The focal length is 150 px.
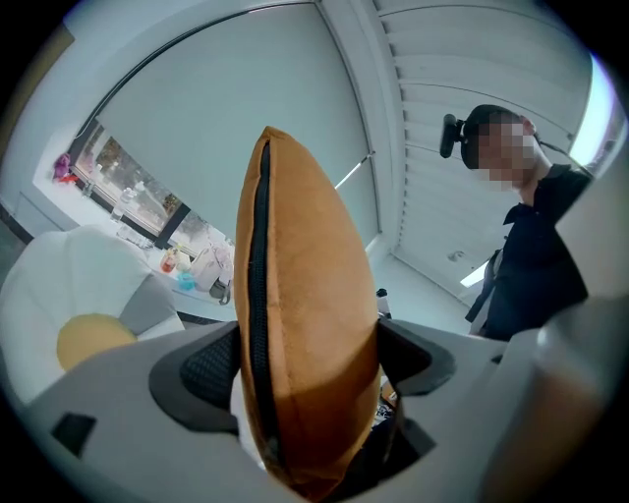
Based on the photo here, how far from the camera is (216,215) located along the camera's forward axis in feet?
3.066

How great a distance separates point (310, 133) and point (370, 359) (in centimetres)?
143.9

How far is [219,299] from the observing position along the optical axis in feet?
3.257

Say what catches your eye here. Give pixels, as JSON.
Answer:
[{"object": "seat", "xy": [69, 274]}, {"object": "yellow cushion", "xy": [93, 338]}]

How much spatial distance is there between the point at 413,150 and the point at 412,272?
261.1 centimetres

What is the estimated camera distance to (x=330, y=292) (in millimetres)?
80

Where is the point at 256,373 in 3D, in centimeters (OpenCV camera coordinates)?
(-3.0, 6.5, 6.2)

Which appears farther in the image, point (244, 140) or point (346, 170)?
point (346, 170)

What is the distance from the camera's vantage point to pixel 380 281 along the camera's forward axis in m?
3.167

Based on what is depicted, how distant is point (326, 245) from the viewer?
86 millimetres

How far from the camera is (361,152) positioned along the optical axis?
1.521 m

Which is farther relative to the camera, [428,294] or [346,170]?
[428,294]

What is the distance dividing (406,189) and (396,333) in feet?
8.474

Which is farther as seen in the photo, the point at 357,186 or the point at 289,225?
the point at 357,186

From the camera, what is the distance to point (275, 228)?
0.257ft

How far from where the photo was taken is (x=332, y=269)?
83mm

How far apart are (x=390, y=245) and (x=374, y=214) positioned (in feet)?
3.943

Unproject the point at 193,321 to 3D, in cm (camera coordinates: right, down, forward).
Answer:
(-101.6, 60.0, 97.5)
